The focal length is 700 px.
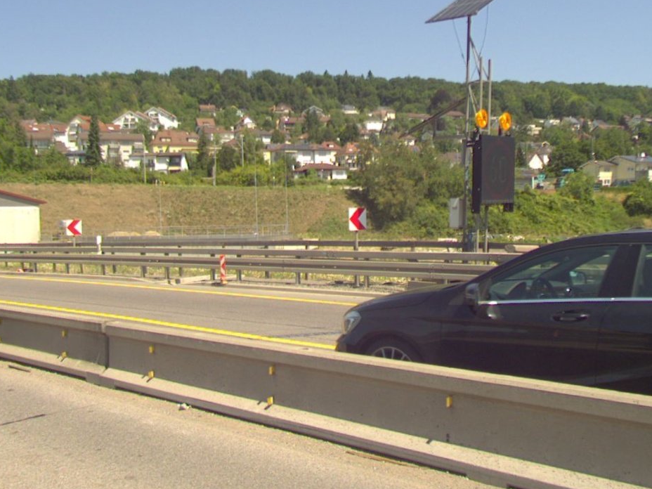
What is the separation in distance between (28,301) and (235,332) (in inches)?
310

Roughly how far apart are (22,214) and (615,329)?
53.0 meters

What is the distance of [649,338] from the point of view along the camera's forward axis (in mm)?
4278

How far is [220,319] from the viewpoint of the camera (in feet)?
39.7

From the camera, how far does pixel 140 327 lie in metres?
11.0

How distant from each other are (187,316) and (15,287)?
10.5m

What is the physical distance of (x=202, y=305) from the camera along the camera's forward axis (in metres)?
14.2

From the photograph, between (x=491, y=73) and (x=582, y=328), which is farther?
(x=491, y=73)

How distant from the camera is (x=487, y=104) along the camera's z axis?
1441cm

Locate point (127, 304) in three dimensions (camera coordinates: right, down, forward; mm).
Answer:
(-4208, 1232, 14730)

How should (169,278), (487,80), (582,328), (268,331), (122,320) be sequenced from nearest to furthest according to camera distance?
(582,328) < (268,331) < (122,320) < (487,80) < (169,278)

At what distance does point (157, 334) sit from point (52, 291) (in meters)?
9.40

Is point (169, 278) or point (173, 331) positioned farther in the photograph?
point (169, 278)

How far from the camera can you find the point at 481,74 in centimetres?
1444

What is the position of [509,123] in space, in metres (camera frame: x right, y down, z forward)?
(3.84, -2.48, 14.86)

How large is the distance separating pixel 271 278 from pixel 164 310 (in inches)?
281

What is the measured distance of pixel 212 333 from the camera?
1044 cm

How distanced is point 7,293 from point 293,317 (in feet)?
33.6

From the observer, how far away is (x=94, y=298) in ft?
52.8

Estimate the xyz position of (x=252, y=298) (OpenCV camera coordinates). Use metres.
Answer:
(-1.62, 1.16, 15.36)

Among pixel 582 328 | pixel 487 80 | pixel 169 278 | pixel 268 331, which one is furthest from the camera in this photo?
pixel 169 278

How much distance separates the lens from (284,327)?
1107 cm

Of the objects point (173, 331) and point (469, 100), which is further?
point (469, 100)
